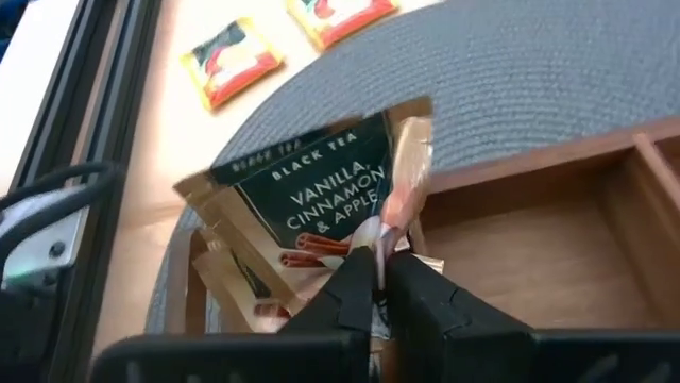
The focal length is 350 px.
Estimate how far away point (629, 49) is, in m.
0.18
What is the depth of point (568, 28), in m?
0.20
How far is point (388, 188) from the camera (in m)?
0.10
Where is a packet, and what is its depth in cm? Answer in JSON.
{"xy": [227, 63], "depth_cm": 25.7}
